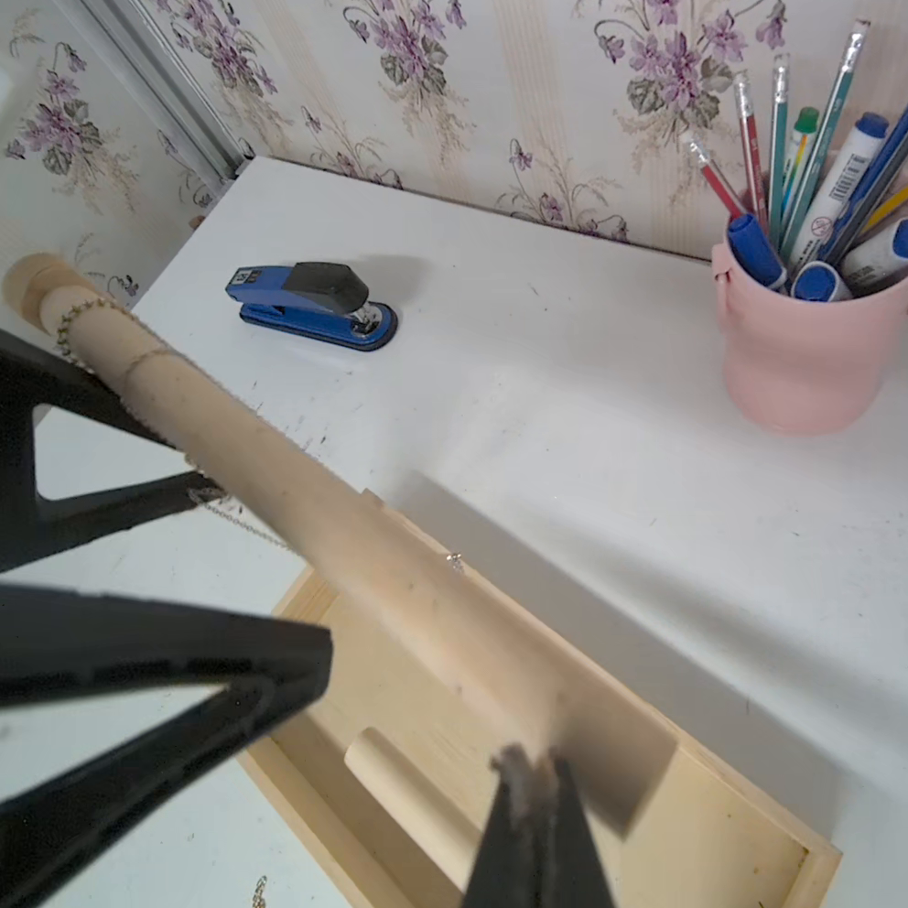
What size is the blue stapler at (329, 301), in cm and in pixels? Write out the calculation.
Actual span ~ 14.8 cm
Edge pixels: (231, 277), (397, 318)
Span in the image = sqrt((397 - 231)**2 + (318 - 277)**2) = 171 px
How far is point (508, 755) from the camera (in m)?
0.096
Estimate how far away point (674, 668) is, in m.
0.333
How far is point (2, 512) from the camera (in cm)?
17.9
